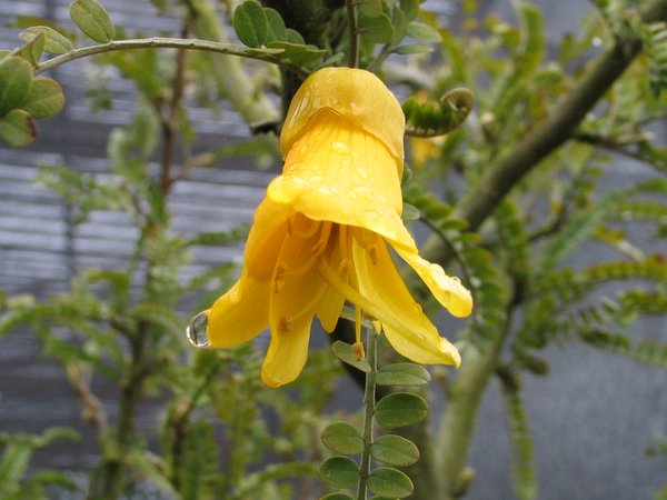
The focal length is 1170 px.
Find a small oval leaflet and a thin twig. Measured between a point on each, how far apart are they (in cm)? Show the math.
Small oval leaflet: pixel (402, 375), depth ≈ 16.4 cm
Thin twig: pixel (170, 46), depth ≈ 15.5 cm
Gap across the image ≈ 5.5 cm
Depth gap = 16.4 − 15.5 = 0.9 cm
Distance = √(gap across the image² + depth gap²) = √(5.5² + 0.9²) = 5.6 cm
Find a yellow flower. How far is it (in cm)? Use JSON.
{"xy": [335, 232], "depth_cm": 17.3}
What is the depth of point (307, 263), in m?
0.167
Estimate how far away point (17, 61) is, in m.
0.144
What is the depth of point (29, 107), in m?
0.148
